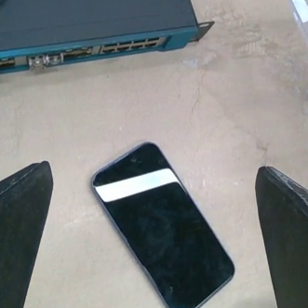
How long is the phone at (163, 230)?
1) 5.8 inches
2) 8.9 inches
Answer:
1
For a two-finger grasp, how wide is the phone at (163, 230)?
1) 2.7 inches
2) 4.3 inches
Answer:
1
